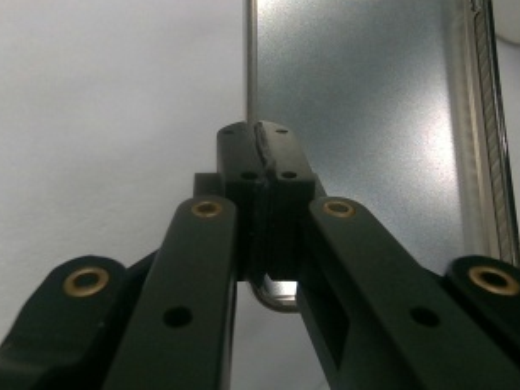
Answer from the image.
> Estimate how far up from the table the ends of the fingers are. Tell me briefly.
The tips are 8.5 cm up.
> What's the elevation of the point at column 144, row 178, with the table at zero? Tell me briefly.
It's 0.0 cm up.
